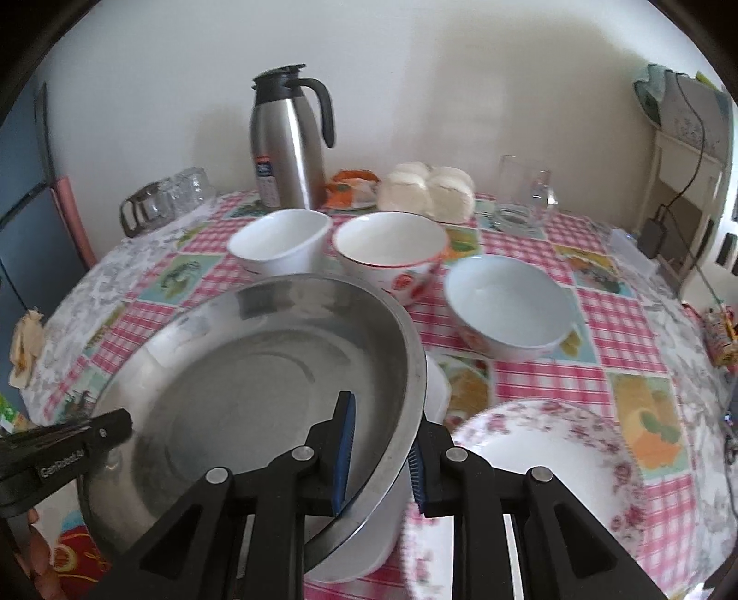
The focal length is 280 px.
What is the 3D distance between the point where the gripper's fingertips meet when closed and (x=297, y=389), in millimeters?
66

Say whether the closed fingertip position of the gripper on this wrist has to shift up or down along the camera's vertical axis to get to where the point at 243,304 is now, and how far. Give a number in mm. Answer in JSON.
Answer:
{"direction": "up", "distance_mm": 53}

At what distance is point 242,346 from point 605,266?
1.645 feet

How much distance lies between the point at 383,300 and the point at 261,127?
415 mm

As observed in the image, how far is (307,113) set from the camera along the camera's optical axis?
1.205 ft

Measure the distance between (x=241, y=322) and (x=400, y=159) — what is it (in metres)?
0.515

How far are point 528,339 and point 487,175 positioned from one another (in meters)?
0.471

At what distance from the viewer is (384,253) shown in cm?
32.4

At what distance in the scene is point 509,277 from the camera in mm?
249

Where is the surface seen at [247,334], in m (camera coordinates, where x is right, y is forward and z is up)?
(-0.100, 0.209, -0.008)

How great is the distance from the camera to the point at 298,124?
14.48 inches

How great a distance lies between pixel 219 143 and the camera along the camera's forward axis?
0.550 m

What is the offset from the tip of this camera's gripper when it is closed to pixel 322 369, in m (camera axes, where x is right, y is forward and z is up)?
(-0.035, 0.052, 0.007)

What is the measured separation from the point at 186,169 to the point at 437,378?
83.7 centimetres

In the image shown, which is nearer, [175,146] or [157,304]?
[157,304]

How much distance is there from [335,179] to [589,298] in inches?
18.39

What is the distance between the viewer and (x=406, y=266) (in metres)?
0.230

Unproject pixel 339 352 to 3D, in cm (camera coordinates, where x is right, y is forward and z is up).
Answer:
(-2.3, 18.8, -1.8)

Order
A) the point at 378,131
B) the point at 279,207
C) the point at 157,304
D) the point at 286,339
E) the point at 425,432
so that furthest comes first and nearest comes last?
the point at 378,131 > the point at 279,207 > the point at 157,304 > the point at 286,339 > the point at 425,432

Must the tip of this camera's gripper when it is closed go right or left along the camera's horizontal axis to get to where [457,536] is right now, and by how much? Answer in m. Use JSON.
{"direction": "right", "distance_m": 0.019}

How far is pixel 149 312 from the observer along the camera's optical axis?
11.92 inches

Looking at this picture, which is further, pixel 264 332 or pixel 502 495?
pixel 264 332

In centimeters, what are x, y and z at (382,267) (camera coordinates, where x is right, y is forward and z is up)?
(0.7, 23.0, 4.8)

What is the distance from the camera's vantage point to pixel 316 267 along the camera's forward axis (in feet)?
0.995

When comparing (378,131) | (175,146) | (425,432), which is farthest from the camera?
(175,146)

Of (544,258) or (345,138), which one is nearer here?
(544,258)

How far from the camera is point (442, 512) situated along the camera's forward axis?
64 mm
